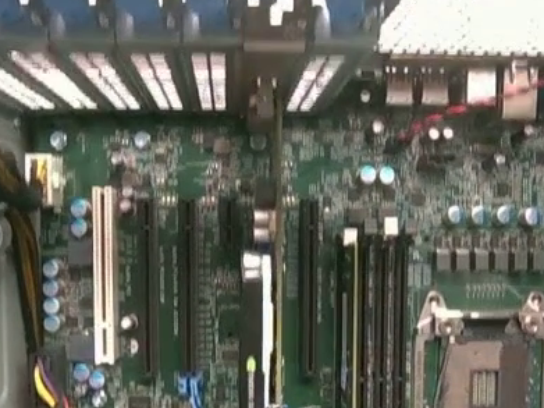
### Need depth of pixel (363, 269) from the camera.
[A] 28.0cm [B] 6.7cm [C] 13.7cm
A

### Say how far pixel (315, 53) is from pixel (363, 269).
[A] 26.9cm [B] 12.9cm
B

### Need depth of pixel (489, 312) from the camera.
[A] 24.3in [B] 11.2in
B

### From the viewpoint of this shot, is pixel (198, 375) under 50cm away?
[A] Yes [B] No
A

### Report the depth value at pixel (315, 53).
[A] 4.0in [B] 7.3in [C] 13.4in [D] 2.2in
B

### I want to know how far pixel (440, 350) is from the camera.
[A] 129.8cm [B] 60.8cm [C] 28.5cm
C

